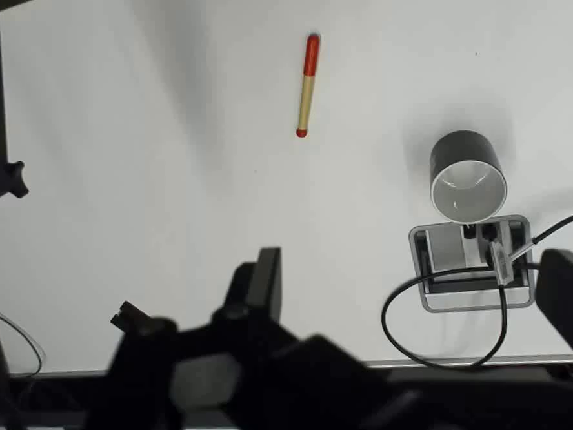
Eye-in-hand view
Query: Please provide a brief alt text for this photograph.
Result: Wrist-camera view of a white tabletop with a marker and a cup
Query: What's the distance from my viewpoint to the point at (407, 304) (meters)? Use a full sentence.
Result: The distance between the lens and the point at (407, 304) is 0.750 m.
Query: How far is the point at (445, 247) from me, looking through this camera (meters)? Use a full sentence.
Result: The distance from the camera to the point at (445, 247) is 0.677 m.
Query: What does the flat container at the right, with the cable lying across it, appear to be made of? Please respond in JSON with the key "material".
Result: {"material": "metal"}
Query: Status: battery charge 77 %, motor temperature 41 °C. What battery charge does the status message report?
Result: The status message reports a battery charge of 77 %.
Query: What's the depth of the point at (515, 105) in this frame (meters)? Use a full sentence.
Result: The estimated depth of the point at (515, 105) from the camera is 0.555 m.
Query: In this picture, how far from the camera is the point at (464, 172) (meters)? Use a full sentence.
Result: The point at (464, 172) appears at a camera distance of 0.582 m.
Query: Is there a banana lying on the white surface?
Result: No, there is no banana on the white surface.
